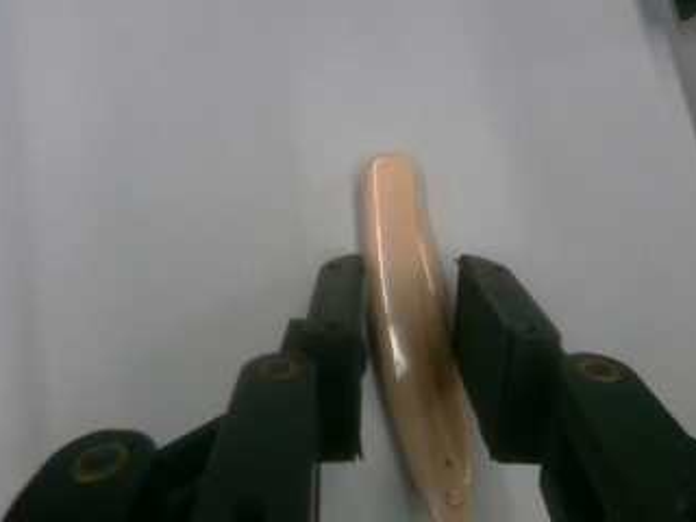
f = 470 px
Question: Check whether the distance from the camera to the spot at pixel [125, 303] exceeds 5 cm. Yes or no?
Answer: Yes.

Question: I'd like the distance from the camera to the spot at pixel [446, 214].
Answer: 11.4 cm.

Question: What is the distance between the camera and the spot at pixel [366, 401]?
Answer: 9.4 cm.

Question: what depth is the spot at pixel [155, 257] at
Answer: 11.5 cm.

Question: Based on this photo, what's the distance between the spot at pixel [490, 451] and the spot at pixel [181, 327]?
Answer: 7.4 cm.

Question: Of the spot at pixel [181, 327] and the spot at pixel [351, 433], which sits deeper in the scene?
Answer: The spot at pixel [181, 327].

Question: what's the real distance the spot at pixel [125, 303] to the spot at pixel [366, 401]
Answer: 6.3 cm.

